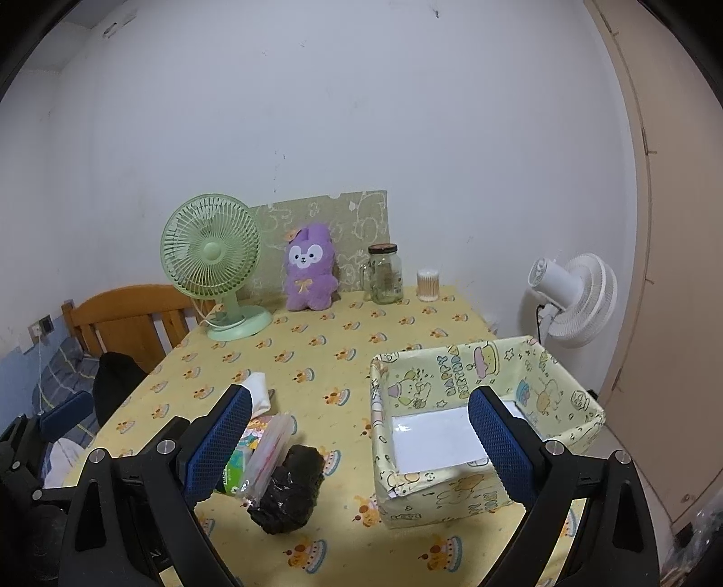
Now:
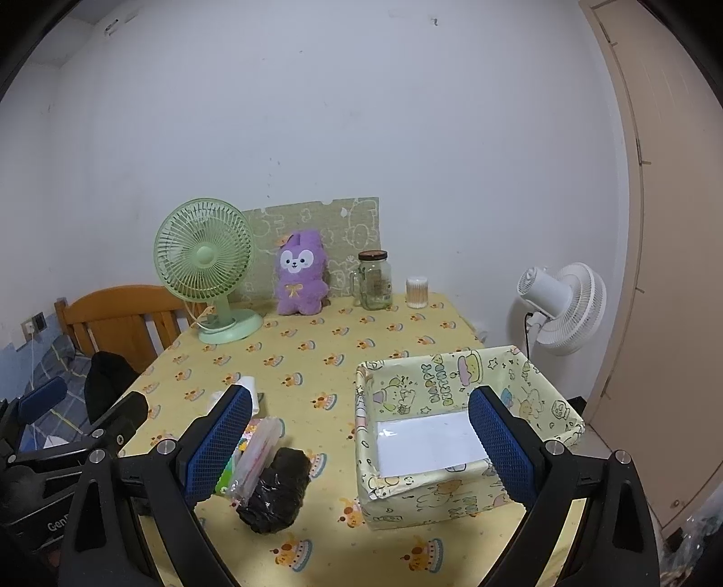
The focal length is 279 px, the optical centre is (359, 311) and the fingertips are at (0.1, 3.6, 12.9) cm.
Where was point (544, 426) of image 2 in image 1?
[563, 417]
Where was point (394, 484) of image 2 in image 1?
[414, 481]
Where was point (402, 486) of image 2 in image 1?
[422, 483]
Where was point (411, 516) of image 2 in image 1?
[431, 513]
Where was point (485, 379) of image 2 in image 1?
[502, 370]
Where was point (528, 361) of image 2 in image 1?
[545, 351]
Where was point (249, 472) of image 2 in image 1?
[261, 471]
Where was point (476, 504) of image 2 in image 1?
[496, 500]
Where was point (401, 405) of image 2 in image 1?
[417, 399]
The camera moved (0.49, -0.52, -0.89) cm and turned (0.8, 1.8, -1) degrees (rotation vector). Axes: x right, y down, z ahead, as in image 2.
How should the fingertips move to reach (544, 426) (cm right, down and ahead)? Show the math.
Match in image 1: (563, 417)
Lens distortion: too large to triangulate
Depth by eye ≈ 21.8 cm
Right of the camera ≈ 18.6 cm
Down from the camera ≈ 11.6 cm
Offset = (right, down, depth) - fingertips = (18.6, 11.6, 21.8) - (0.1, 3.6, 12.9) = (18.5, 8.0, 8.9) cm
Would the fingertips close on that exact spot? no
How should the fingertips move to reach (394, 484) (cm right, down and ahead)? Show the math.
Match in image 1: (414, 481)
Lens distortion: too large to triangulate
Depth by eye ≈ 15.7 cm
Right of the camera ≈ 2.3 cm
Down from the camera ≈ 11.4 cm
Offset = (right, down, depth) - fingertips = (2.3, 11.4, 15.7) - (0.1, 3.6, 12.9) = (2.2, 7.8, 2.8) cm
Would the fingertips close on that exact spot? no
